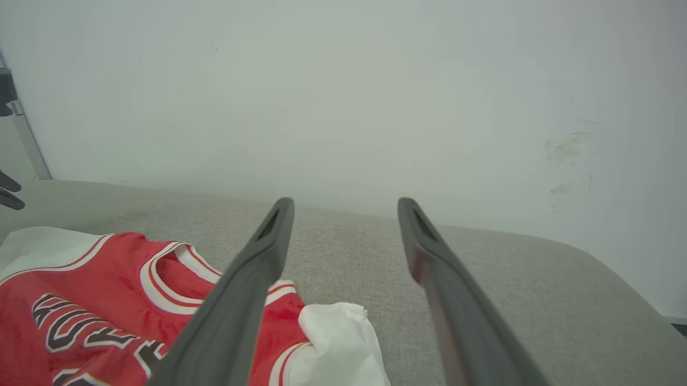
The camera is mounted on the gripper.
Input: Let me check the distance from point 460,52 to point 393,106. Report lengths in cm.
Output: 15.1 centimetres
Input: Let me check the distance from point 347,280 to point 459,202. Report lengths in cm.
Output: 40.5 centimetres
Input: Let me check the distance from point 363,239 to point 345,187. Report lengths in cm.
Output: 27.0 centimetres
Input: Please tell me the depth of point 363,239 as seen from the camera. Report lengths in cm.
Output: 35.9 centimetres
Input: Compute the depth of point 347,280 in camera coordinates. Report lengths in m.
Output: 0.282 metres
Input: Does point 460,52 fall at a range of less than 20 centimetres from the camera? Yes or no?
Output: no
